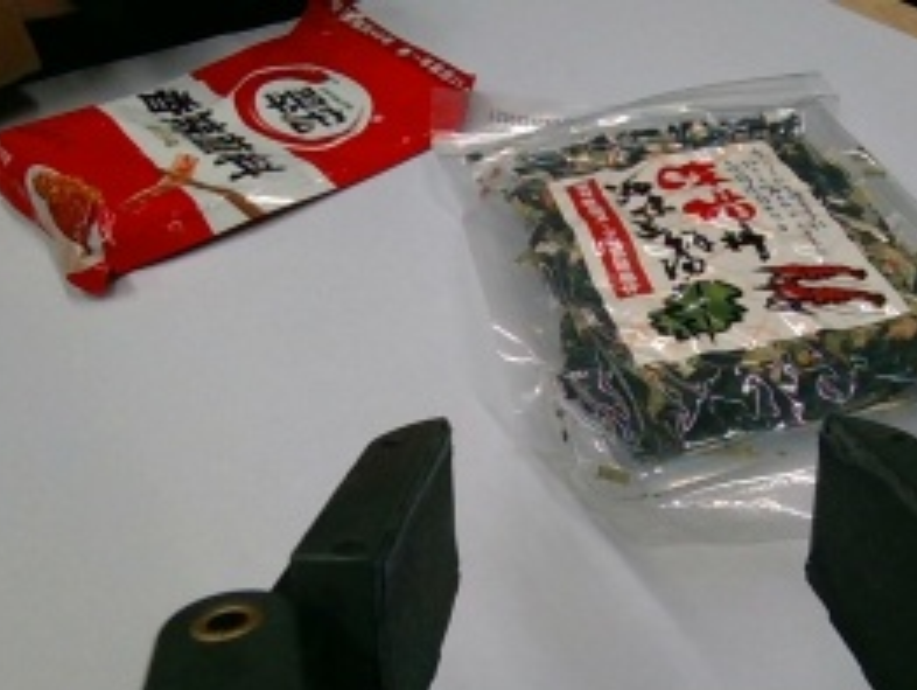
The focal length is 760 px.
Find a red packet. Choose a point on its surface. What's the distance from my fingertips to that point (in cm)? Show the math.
Where the fingertips would meet: at (633, 465), depth ≈ 11.2 cm
Red packet: at (208, 134), depth ≈ 36.8 cm
Ahead = object depth − fingertip depth = 36.8 − 11.2 = 25.6 cm
Right of the fingertips ≈ -18.6 cm
Down from the fingertips ≈ -14.5 cm
Distance = √(ahead² + right² + down²) = √(25.6² + (-18.6)² + (-14.5)²) = 34.8 cm
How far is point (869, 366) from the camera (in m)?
0.242
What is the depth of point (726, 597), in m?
0.208
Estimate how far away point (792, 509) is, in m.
0.218
